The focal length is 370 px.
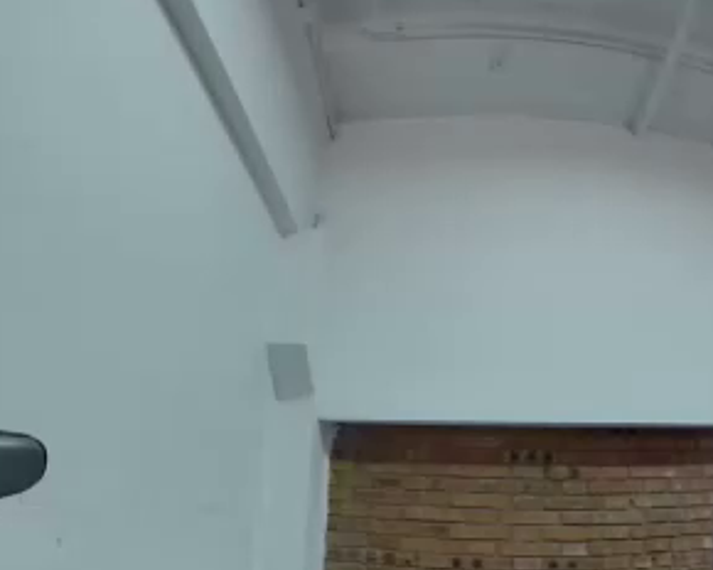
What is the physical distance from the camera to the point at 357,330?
1.485 meters

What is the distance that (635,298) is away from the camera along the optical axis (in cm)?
141.3

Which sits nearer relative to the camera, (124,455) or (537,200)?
(124,455)

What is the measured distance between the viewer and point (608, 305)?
1408 millimetres

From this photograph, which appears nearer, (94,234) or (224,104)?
(94,234)

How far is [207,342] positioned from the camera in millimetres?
909

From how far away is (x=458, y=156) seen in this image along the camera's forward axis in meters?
1.979

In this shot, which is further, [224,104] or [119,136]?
[224,104]

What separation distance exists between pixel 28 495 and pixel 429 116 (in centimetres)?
241.2

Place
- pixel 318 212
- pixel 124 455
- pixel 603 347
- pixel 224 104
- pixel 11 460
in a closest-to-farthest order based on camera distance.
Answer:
pixel 11 460 < pixel 124 455 < pixel 224 104 < pixel 603 347 < pixel 318 212

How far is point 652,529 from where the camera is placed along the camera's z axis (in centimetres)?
101.3

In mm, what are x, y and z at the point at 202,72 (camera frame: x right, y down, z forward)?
(-409, -619, 999)

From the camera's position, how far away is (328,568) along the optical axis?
1099 mm

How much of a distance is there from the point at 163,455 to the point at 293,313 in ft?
2.427

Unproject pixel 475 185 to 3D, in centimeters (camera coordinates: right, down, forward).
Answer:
(57.2, -49.7, 184.5)

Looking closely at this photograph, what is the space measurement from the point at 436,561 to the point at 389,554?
17.8cm

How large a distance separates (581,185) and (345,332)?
1394 millimetres

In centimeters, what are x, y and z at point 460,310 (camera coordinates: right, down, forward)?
(41.5, 9.2, 147.3)

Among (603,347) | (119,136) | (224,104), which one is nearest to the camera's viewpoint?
(119,136)

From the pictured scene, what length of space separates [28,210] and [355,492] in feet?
4.339

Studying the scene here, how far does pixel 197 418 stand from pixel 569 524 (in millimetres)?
1348

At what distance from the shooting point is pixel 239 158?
1229mm

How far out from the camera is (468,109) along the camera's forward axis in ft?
7.066
